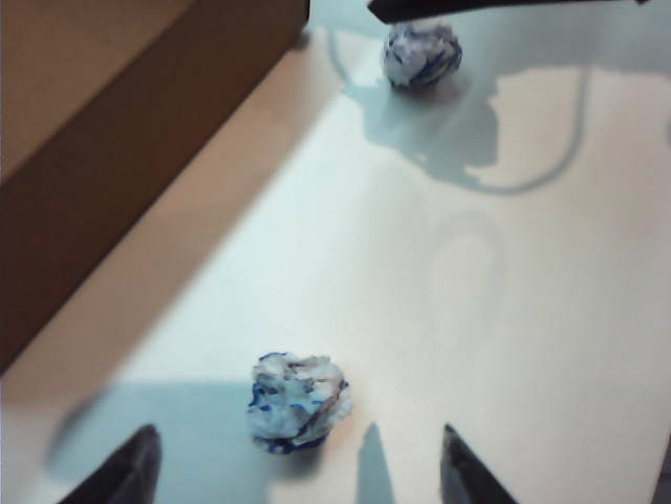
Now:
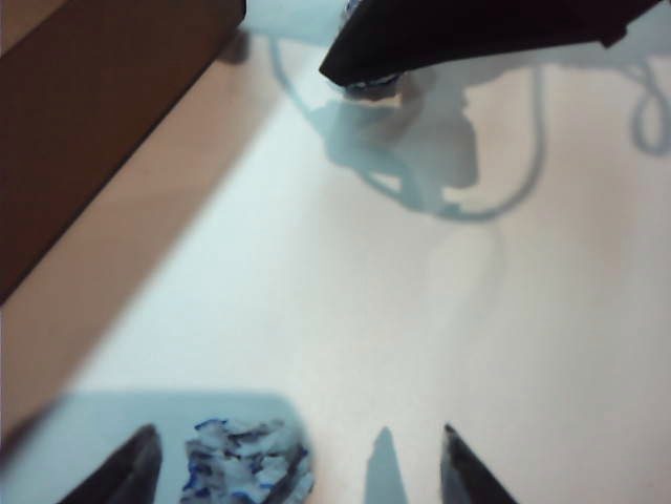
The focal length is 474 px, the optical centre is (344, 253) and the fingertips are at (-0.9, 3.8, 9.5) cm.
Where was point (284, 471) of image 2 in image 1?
[330, 393]
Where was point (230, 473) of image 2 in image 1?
[290, 389]
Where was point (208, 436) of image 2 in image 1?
[270, 365]
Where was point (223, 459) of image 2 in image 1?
[284, 380]
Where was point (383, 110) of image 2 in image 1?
[424, 105]
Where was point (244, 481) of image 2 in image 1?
[300, 396]
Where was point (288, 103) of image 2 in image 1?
[345, 93]
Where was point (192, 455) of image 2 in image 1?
[259, 376]
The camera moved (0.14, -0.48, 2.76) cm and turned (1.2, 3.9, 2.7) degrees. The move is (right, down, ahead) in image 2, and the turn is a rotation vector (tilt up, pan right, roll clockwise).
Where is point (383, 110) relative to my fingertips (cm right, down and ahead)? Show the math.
Same point in image 1: (424, 105)
Lens distortion: small
Corrected for the turn = (424, 105) rotated by (-1.2, -3.9, -2.7) degrees = (384, 114)
Shift in y = 114 - 110 = 4 px, too small to triangulate
Depth by eye ≈ 19.0 cm
Right of the camera = (x - centre x) * depth / focal length = (383 - 344) * 19.0 / 474 = 1.6 cm
Down from the camera = (y - centre y) * depth / focal length = (110 - 253) * 19.0 / 474 = -5.7 cm
Offset = (right, down, depth) - fingertips = (1.6, -5.7, 19.0) - (-0.9, 3.8, 9.5) = (2.5, -9.5, 9.5) cm
Between the fingers? no
